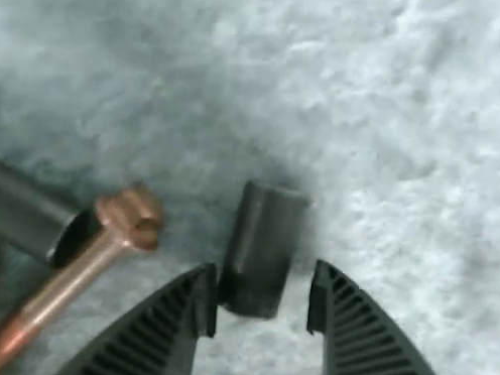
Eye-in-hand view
the black sleeve at x=262, y=238 width estimate ... 0.7 inches.
length estimate for the black sleeve at x=262, y=238 ... 1.4 inches.
the black sleeve at x=262, y=238 depth value ... 4.6 inches.
